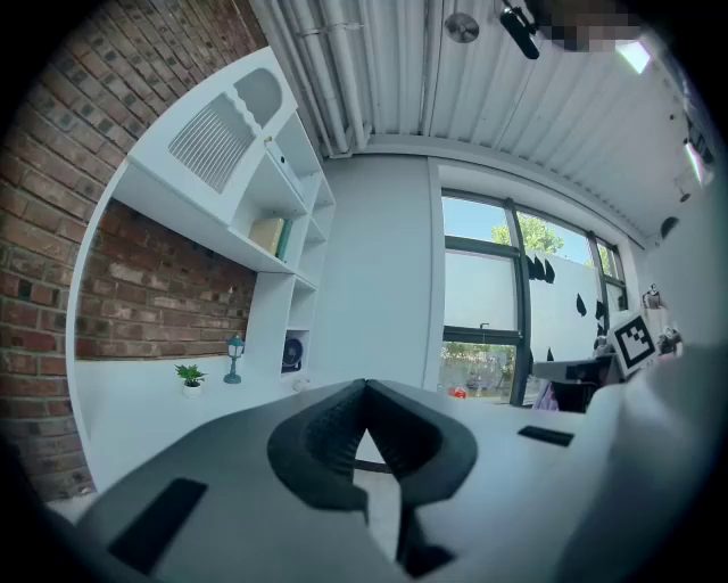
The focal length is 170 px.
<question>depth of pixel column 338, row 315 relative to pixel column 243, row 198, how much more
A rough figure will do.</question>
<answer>19 inches</answer>
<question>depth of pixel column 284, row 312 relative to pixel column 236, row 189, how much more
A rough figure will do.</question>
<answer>15 inches</answer>
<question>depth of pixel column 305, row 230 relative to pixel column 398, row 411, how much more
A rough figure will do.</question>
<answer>29 inches</answer>
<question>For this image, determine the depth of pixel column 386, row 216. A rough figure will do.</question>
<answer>51 inches</answer>
